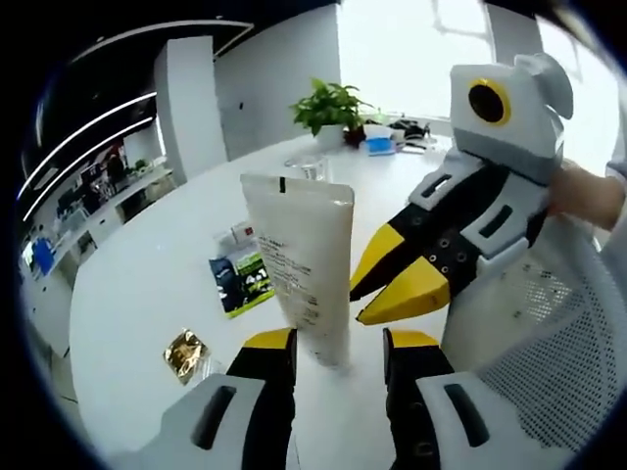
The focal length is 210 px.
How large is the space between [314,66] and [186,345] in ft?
9.045

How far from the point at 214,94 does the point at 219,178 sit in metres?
2.254

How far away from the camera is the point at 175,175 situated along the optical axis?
2.100 meters

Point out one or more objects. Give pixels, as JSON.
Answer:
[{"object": "white table", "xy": [137, 294]}]

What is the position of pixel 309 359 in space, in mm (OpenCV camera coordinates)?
(-27, 123, 190)

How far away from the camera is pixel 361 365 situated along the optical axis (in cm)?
18.1

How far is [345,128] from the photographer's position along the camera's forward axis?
37.92 inches

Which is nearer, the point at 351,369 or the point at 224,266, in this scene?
the point at 351,369

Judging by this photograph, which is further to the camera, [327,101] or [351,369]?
[327,101]

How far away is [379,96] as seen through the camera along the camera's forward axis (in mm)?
1831

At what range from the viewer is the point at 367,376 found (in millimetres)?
171

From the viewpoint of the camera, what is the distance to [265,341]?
0.285 ft

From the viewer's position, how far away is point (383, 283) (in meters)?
0.116

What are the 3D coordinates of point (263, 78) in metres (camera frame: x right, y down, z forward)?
(-0.990, -2.248, 2.087)

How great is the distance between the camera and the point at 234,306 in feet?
0.813

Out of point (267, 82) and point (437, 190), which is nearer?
point (437, 190)

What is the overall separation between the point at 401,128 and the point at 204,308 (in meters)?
1.380

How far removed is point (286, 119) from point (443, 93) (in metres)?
1.970
